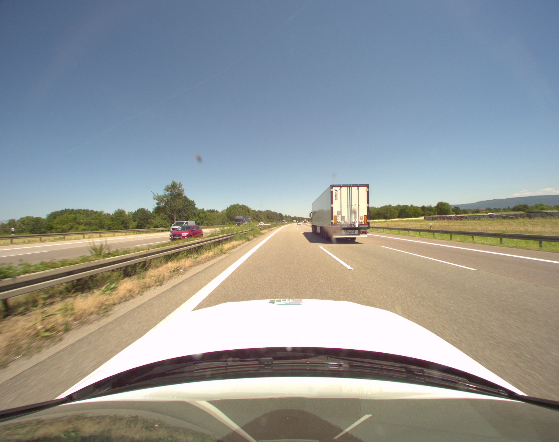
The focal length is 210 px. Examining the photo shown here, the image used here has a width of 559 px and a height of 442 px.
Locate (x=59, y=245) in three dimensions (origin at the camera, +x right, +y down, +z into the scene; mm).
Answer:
(-17270, 1987, 16161)

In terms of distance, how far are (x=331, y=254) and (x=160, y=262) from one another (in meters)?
6.83

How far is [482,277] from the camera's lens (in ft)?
18.3

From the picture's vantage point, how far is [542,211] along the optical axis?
177 feet

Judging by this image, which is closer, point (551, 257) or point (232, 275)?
point (232, 275)

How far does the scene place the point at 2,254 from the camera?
38.4 ft

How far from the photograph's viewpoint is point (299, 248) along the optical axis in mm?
11827

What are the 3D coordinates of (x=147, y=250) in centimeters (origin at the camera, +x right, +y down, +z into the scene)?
(-418, 92, 644)

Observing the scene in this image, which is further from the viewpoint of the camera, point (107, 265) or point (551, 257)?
point (551, 257)

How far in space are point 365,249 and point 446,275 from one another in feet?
18.0

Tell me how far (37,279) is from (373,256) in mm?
9786

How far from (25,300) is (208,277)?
3391mm

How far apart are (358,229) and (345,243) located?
4.84 ft

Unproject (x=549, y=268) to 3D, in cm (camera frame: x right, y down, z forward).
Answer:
(827, 150, 649)

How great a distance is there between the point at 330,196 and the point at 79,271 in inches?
509

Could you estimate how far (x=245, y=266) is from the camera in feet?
23.3

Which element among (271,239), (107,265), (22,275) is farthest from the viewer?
(271,239)

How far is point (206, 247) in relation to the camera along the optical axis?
36.6ft

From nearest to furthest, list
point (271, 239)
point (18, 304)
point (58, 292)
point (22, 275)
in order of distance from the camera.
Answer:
point (22, 275), point (18, 304), point (58, 292), point (271, 239)

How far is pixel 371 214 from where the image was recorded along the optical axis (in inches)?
521

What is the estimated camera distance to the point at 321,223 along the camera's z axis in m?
19.4

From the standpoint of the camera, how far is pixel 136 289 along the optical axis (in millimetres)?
4682

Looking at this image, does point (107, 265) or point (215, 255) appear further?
point (215, 255)
